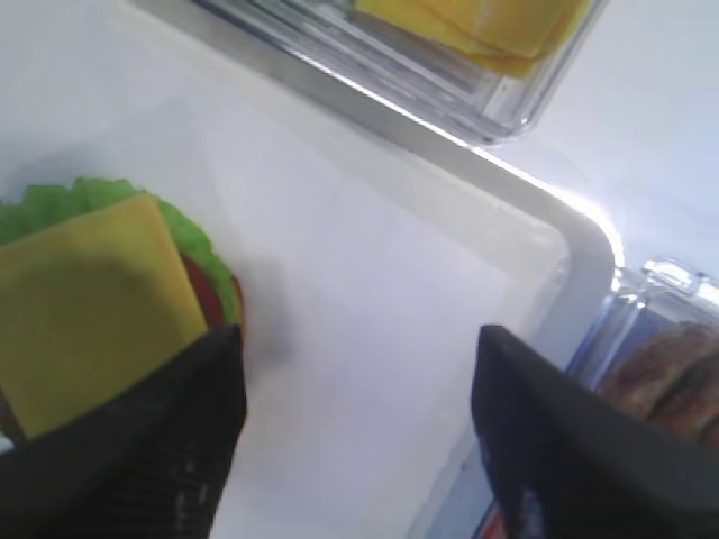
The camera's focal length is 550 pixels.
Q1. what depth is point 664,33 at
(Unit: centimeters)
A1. It's 24.2 centimeters away.

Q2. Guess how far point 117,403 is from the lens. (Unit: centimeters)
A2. It's about 8.3 centimeters away.

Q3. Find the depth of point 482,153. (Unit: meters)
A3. Somewhere near 0.232 meters.

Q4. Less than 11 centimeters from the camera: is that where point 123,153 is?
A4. no

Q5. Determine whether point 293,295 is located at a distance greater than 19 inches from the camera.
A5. no

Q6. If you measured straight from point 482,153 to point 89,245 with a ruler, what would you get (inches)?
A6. Somewhere around 6.2 inches.

